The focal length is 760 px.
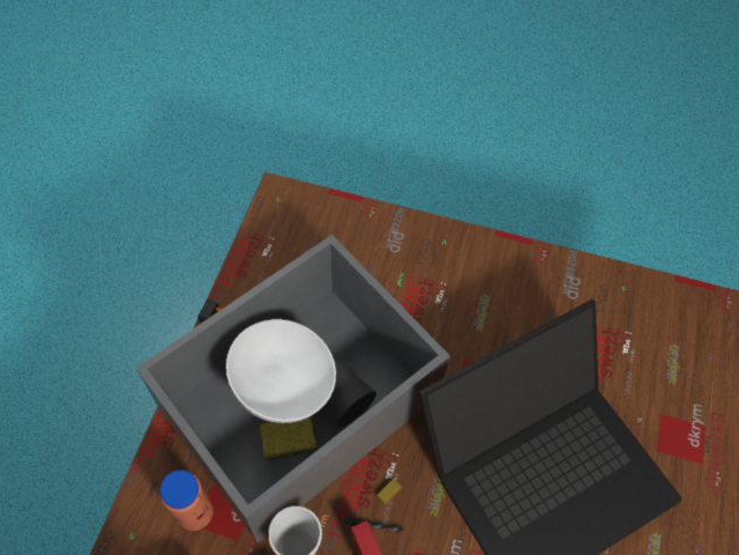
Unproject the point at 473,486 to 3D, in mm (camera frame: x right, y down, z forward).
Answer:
(173, 347, 1273)

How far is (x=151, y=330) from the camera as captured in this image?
7.993 ft

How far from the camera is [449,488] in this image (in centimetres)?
126.9

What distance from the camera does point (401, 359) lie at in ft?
4.492

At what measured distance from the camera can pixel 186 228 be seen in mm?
2641

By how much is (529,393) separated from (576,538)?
0.782ft

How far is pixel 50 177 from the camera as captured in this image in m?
2.735

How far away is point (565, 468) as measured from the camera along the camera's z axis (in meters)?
1.292

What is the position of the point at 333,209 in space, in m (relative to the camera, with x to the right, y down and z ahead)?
(-0.075, -0.139, 1.564)

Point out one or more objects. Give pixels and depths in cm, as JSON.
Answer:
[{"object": "cup", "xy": [295, 532], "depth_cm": 123.1}, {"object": "jar", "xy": [186, 500], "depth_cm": 110.7}, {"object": "sponge", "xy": [288, 438], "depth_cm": 128.6}]

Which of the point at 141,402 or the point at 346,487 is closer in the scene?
the point at 346,487

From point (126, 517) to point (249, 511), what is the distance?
0.926ft

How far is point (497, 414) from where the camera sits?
4.150ft

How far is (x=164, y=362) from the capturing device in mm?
1212

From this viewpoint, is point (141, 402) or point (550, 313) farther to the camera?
point (141, 402)

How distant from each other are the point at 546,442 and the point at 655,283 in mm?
411

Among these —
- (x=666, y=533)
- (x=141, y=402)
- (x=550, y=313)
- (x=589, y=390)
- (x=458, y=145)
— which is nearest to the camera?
(x=666, y=533)

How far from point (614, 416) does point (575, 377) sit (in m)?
0.106
